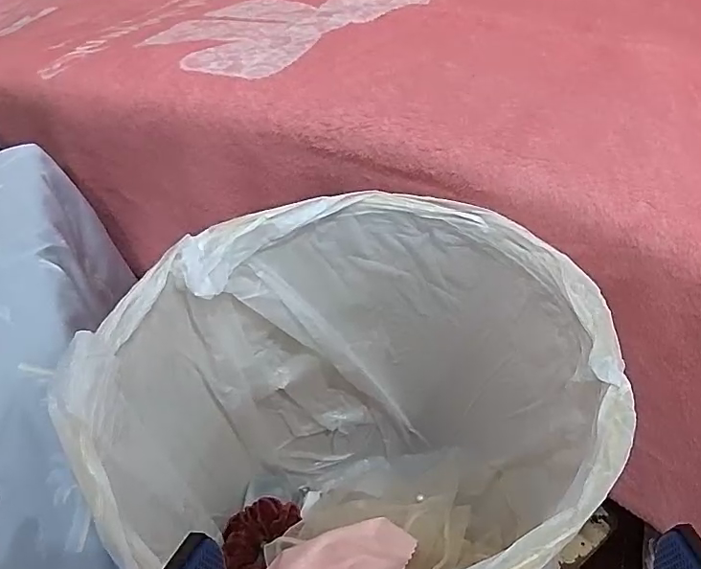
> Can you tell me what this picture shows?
A round bin lined with a whitish plastic bag, holding a few soft-looking items, stands beside a surface draped in a pink cloth with a pale pattern.
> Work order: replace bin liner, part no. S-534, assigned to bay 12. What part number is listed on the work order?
S-534
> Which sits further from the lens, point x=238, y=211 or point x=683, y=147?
point x=238, y=211
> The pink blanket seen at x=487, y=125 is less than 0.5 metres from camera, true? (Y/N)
Y
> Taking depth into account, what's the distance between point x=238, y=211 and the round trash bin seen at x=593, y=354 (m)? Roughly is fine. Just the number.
0.30
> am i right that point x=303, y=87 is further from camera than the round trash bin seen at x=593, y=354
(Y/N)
Y
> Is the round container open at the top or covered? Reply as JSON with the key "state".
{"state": "open"}
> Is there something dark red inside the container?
Yes, there is.
